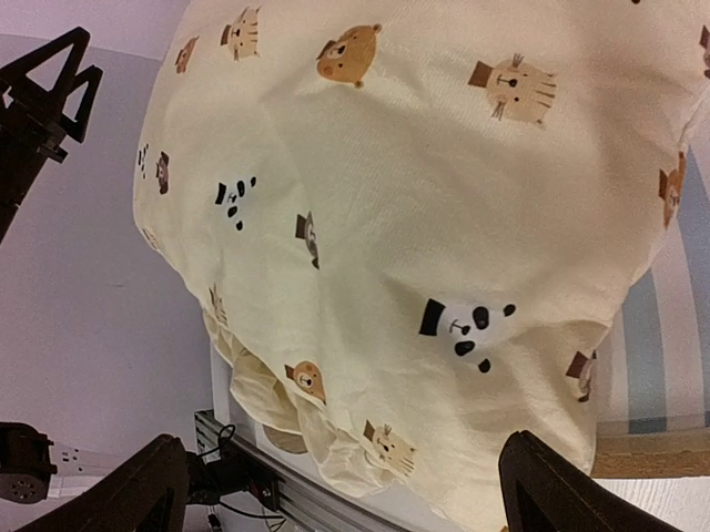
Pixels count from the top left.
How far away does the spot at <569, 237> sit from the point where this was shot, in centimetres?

11.0

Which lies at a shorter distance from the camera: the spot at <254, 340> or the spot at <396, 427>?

spot at <396, 427>

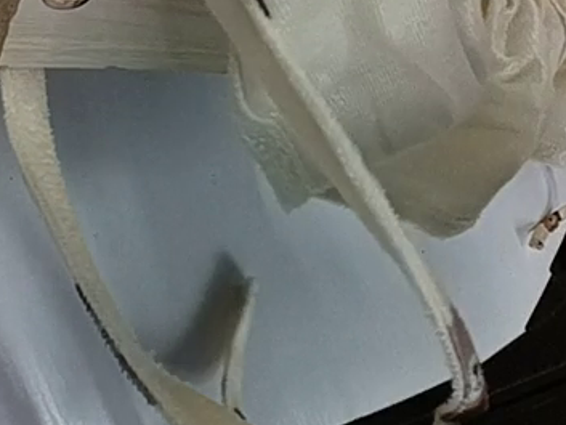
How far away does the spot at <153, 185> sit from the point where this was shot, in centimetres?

20.0

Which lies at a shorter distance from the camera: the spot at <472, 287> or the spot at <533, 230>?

spot at <472, 287>

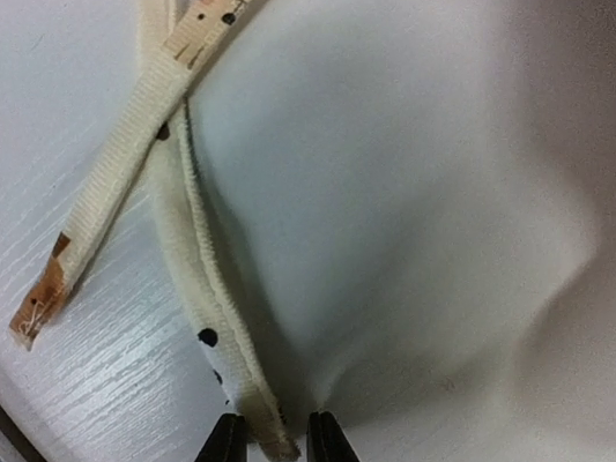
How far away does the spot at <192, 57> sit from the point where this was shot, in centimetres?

8.7

